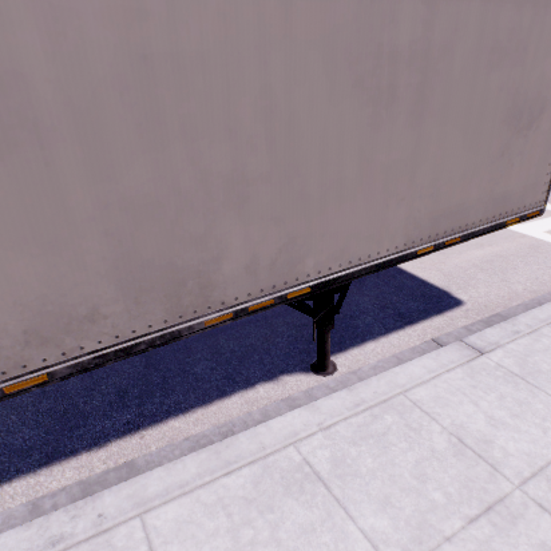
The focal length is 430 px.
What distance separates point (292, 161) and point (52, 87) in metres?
1.63

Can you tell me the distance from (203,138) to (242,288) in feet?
4.01

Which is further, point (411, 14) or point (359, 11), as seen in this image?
point (411, 14)

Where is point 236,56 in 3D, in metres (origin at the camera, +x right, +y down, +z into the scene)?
(-0.25, -1.42, 2.90)

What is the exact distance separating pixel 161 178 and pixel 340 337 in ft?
10.9

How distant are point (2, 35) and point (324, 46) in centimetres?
198

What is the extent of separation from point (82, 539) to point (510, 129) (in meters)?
5.33

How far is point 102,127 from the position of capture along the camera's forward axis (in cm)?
267

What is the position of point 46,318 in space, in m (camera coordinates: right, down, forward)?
(-1.51, 0.30, 2.92)

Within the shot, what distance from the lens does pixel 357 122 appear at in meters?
3.55

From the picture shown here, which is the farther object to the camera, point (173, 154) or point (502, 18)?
point (502, 18)

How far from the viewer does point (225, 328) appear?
5.69 meters

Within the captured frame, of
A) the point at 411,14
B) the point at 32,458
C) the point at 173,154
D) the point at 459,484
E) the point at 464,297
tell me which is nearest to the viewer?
the point at 173,154

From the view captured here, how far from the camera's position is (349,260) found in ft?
13.4

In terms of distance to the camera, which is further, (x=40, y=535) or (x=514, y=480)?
(x=514, y=480)

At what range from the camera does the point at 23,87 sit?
2.43 meters

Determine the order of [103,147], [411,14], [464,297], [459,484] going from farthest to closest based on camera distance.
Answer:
[464,297] > [411,14] > [459,484] > [103,147]

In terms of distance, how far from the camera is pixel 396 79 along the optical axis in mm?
3584

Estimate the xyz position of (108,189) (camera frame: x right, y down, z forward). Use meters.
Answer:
(-1.05, -0.54, 2.82)

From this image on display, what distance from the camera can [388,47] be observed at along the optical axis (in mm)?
3433

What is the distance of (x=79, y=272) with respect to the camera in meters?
2.91

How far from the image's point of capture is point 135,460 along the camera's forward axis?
144 inches

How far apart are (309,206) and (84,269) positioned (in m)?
1.79
